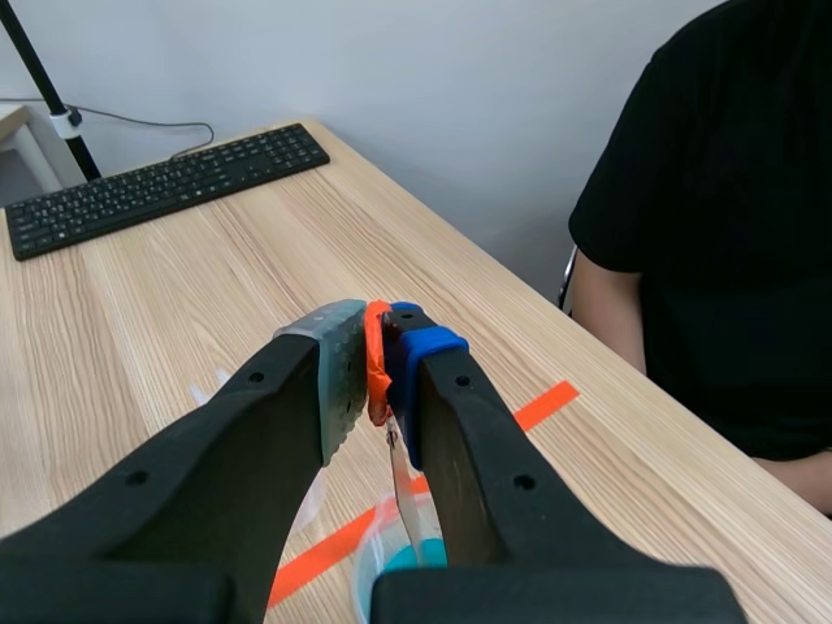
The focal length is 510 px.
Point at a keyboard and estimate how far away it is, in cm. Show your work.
Position in the image: (157, 189)
Edge pixels: (9, 235), (314, 139)
Apparent size = sqrt((314 - 9)^2 + (235 - 139)^2) = 320 px
Physical size ≈ 41.6 cm
Distance from the camera = focal length * physical size / apparent size = 510 * 41.6 / 320 = 66.3 cm
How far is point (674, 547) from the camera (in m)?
0.368
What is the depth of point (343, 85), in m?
0.815
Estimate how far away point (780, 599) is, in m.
0.343
